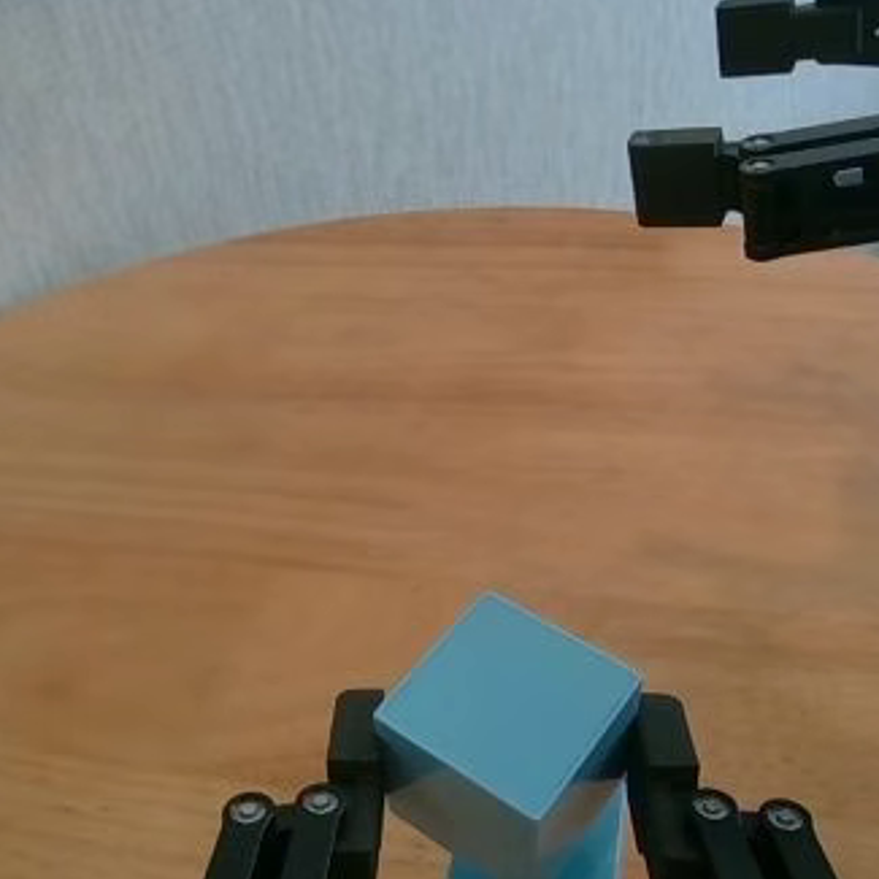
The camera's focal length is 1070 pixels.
How far is the blue cube near (499,734) from me, looking through this camera (centimetres)? Roughly is fine. Say it as you would aloud.
Sixteen centimetres.
What would you say the width of the blue cube near (499,734) is (centimetres)? Roughly is fine. Say it as you would aloud.
Four centimetres.
